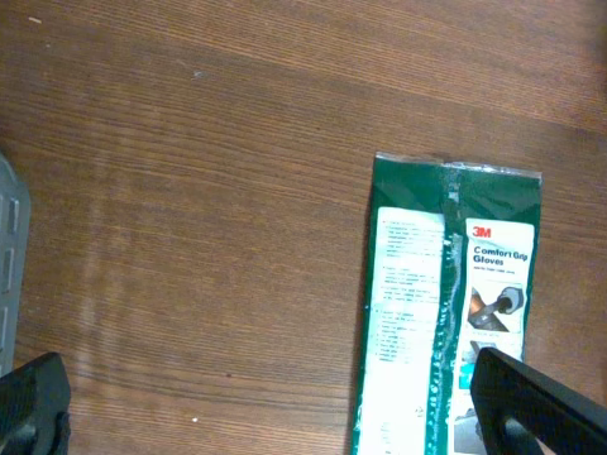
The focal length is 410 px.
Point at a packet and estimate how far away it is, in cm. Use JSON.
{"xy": [455, 210], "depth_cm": 32.8}
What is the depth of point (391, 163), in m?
0.333
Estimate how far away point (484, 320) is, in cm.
31.6
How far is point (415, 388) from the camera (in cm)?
31.2
